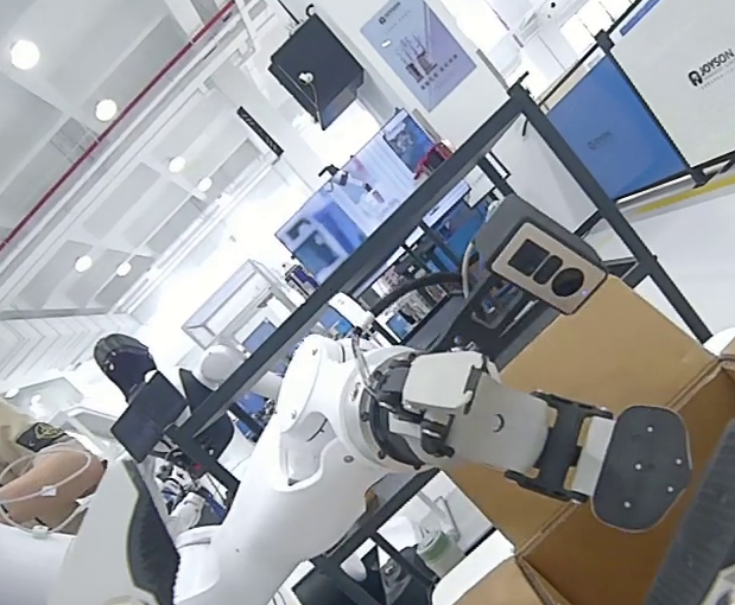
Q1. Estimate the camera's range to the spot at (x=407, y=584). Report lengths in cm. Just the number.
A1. 124.3

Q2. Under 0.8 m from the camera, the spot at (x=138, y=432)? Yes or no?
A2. no

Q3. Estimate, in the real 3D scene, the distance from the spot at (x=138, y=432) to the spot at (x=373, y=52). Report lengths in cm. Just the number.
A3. 303.1

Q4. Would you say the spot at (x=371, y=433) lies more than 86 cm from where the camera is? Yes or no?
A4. no

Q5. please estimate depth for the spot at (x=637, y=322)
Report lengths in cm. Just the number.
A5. 47.4

